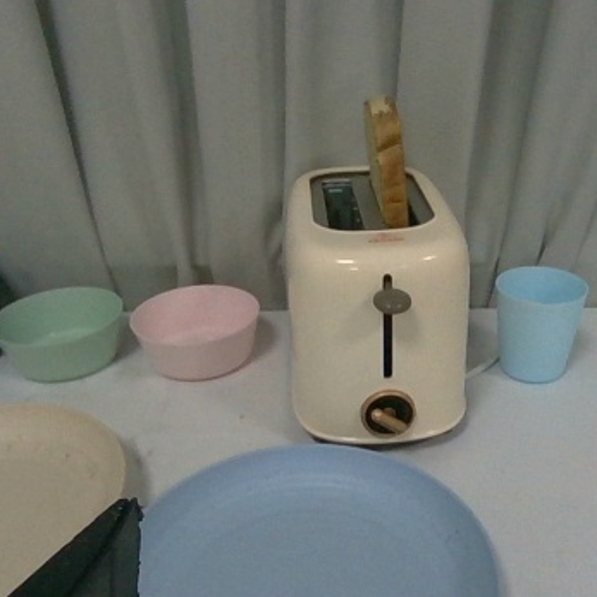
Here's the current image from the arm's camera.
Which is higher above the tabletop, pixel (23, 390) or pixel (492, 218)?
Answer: The one that's higher is pixel (492, 218).
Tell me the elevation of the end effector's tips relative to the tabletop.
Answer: The tool tip's height over the tabletop is 10.4 inches.
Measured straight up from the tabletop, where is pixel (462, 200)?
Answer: Pixel (462, 200) is 5.2 inches above the tabletop.
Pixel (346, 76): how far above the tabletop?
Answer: Relative to the tabletop, the height of pixel (346, 76) is 9.4 inches.
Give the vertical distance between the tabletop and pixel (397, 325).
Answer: Relative to the tabletop, the height of pixel (397, 325) is 4.4 inches.
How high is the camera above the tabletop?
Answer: The camera is 13.2 inches above the tabletop.
